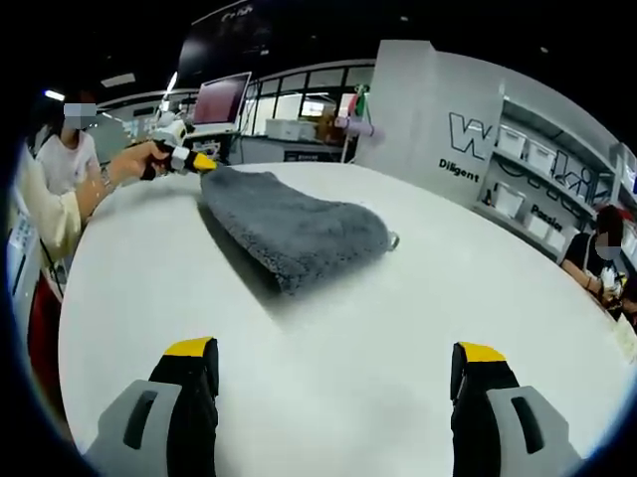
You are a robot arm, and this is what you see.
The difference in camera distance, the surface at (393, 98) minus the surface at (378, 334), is 191.1 centimeters.
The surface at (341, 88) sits 303.5 centimeters from the camera.
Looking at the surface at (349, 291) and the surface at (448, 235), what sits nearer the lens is the surface at (349, 291).
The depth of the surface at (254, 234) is 20.4 centimeters.
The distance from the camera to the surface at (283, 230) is 22.0 centimeters.
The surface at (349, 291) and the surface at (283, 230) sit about 9.6 centimeters from each other.
